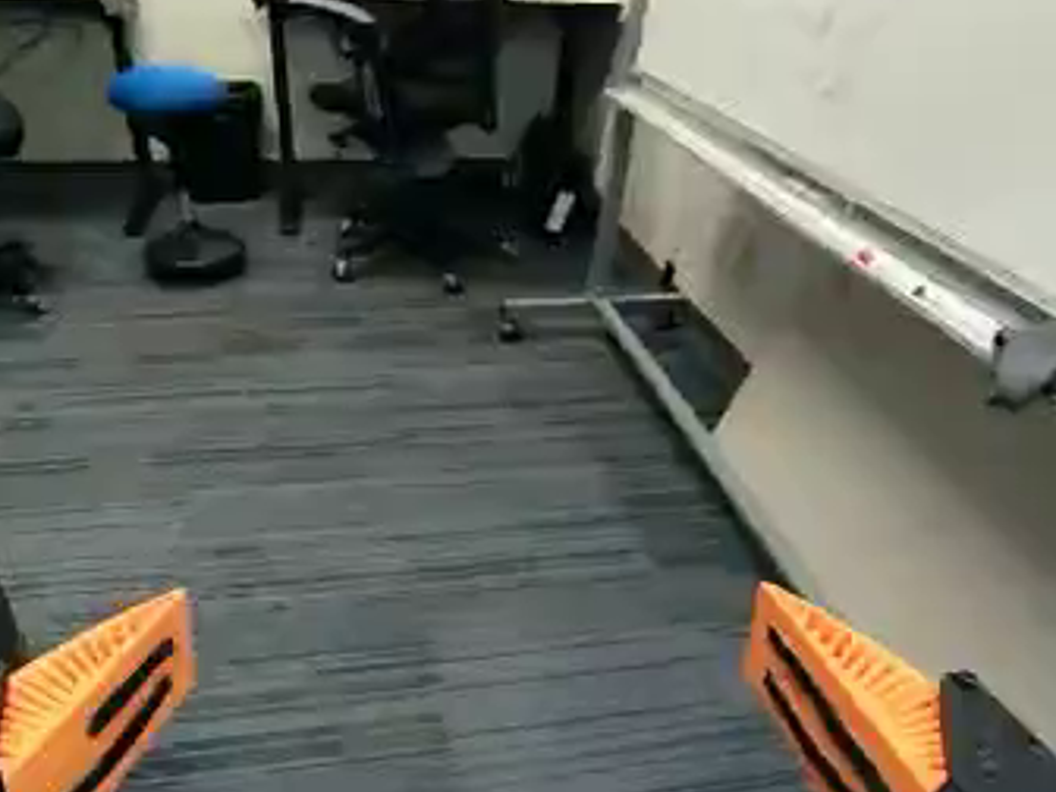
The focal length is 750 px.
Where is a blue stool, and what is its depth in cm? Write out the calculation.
Pixel: (183, 108)
Edges: (183, 67), (183, 281)
Apparent size = 281 - 67 = 214 px
True size ~ 61.0 cm
Distance from the camera = focal length * true size / apparent size = 750 * 61.0 / 214 = 213.8 cm
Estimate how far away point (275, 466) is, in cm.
166.1
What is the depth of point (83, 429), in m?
1.74
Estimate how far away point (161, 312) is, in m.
2.23
